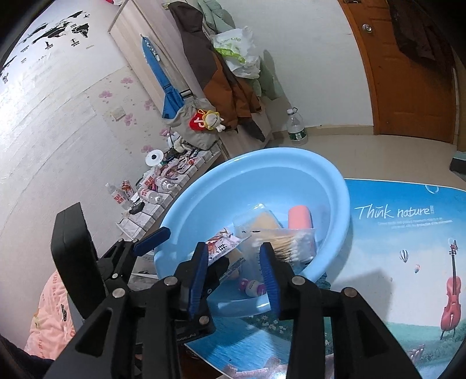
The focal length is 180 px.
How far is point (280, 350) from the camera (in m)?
0.14
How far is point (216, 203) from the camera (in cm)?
31.4
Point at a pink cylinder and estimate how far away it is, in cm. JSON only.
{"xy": [300, 217], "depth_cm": 23.7}
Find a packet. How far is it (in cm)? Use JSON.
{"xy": [222, 248], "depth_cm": 16.1}
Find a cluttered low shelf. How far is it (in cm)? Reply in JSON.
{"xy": [163, 181], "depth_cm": 87.6}
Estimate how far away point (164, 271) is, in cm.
18.5
